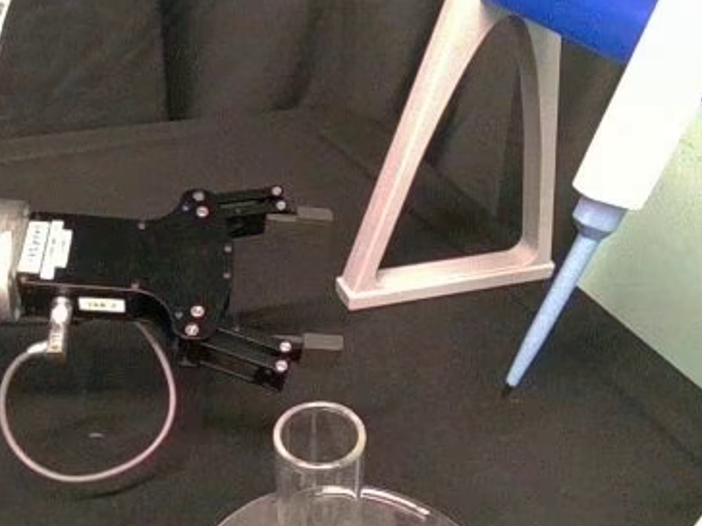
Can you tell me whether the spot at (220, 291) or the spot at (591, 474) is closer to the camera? spot at (220, 291)
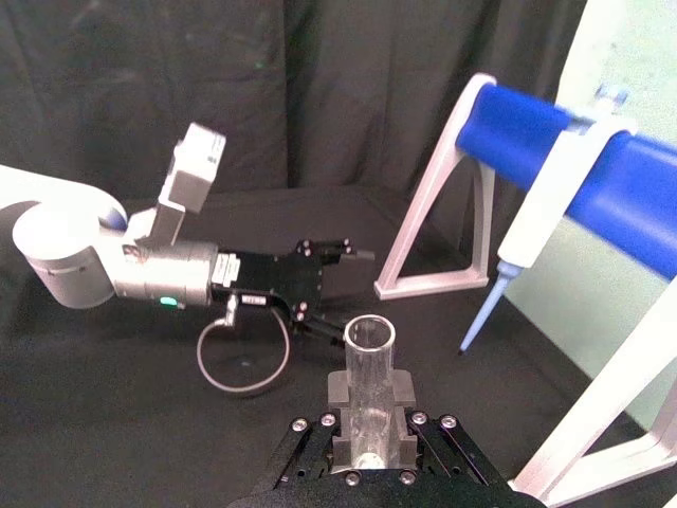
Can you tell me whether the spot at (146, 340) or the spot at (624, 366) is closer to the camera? spot at (624, 366)
